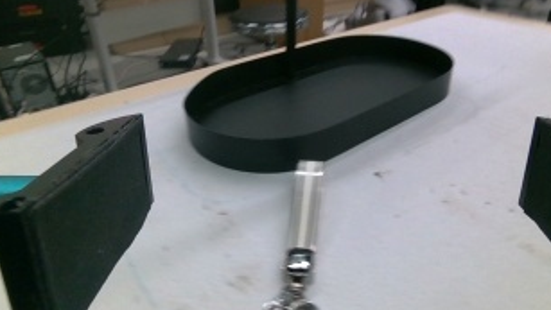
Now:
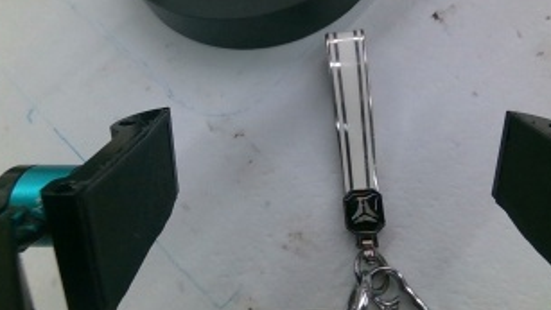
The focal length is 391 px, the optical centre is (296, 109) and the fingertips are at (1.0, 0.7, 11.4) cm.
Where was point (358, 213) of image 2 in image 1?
[294, 261]
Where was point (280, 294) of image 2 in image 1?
out of view
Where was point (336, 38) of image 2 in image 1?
[305, 161]
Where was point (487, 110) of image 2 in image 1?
[404, 226]
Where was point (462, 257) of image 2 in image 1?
out of view
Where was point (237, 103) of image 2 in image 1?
[229, 197]
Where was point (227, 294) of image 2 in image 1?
out of view
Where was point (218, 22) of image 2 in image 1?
[231, 140]
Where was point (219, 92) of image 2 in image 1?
[218, 189]
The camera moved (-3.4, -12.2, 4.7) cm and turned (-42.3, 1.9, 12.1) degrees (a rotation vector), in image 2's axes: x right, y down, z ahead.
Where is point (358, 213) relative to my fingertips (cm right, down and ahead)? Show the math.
Same point in image 1: (294, 261)
Lens distortion: small
With the camera's turn undone = (294, 261) rotated by (42.3, -1.9, -12.1) degrees = (281, -41)
Disparity in y = -41 - 213 = -254 px
Pixels from centre = -41 - 109 = -150 px
Depth = (focal length * move down - pixels from centre * move ahead) / disparity = (391 * (-12.2) - (-150) * 4.7) / (-254) = (-4770.2 - (-705)) / (-254) = -4065.2 / (-254) = 16.0 cm
Right of the camera = (x - centre x) * depth / focal length = (358 - 296) * 16.0 / 391 = 2.5 cm
Down from the camera = (y - centre y) * depth / focal length = (213 - 109) * 16.0 / 391 = 4.3 cm
Offset = (right, down, depth) - fingertips = (2.5, 4.3, 16.0) - (1.0, 0.7, 11.4) = (1.5, 3.6, 4.6) cm
If I closed now, would that point be between the fingertips? no
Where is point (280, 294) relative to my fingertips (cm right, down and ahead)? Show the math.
Same point in image 1: out of view, so can't triangulate
Depth by eye: about 16.2 cm
Right of the camera = (x - centre x) * depth / focal length = (280 - 296) * 16.2 / 391 = -0.7 cm
Down from the camera = (y - centre y) * depth / focal length = (294 - 109) * 16.2 / 391 = 7.7 cm
Offset = (right, down, depth) - fingertips = (-0.7, 7.7, 16.2) - (1.0, 0.7, 11.4) = (-1.7, 7.0, 4.8) cm
If I closed now, would that point be between the fingertips? no
